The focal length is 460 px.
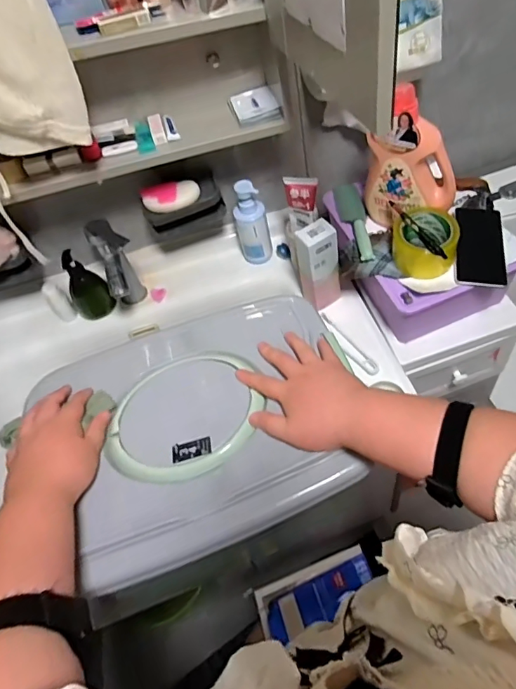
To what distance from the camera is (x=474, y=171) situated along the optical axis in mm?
973

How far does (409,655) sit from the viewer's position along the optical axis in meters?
0.27

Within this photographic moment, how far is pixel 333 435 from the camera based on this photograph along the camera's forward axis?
0.45m

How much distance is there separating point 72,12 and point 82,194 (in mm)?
327

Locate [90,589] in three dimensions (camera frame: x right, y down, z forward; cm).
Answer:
(-13.8, 20.2, 46.0)

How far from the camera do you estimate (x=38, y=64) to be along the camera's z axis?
49.5 cm

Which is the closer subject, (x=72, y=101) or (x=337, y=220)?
(x=72, y=101)

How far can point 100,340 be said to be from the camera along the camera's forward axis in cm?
90.5

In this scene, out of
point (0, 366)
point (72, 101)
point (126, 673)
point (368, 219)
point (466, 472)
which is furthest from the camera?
point (126, 673)

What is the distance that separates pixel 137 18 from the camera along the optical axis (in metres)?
0.52

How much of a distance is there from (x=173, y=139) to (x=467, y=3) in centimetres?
54.9

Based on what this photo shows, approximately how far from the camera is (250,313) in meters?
0.61

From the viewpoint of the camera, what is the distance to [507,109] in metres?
0.88

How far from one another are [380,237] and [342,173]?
21.5cm

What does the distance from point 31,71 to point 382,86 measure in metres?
0.39

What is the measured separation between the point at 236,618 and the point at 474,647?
1.12 meters

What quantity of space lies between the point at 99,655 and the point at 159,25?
141.0cm

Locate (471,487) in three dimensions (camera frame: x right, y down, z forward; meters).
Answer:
(0.173, 0.110, 0.376)

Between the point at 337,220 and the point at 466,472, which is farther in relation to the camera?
the point at 337,220

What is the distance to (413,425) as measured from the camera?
1.353ft

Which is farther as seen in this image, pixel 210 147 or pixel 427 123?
pixel 210 147

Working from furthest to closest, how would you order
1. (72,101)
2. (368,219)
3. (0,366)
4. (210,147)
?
1. (0,366)
2. (368,219)
3. (210,147)
4. (72,101)

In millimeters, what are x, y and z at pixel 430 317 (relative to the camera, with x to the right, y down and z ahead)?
(284, -49, 732)
